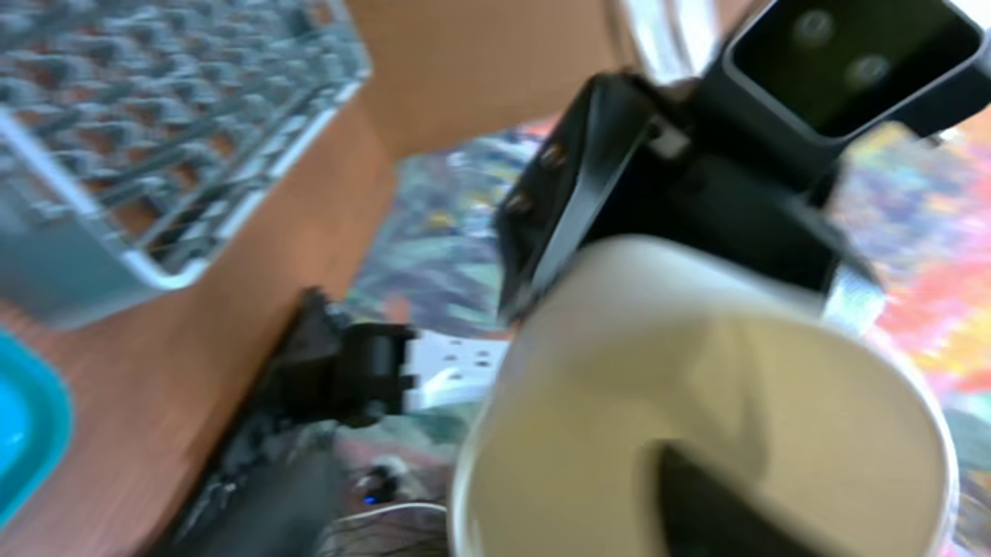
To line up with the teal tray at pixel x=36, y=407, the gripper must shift left.
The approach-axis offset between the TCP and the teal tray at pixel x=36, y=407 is 17.8cm.
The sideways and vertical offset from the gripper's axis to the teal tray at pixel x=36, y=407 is 29.4cm left and 14.1cm down.
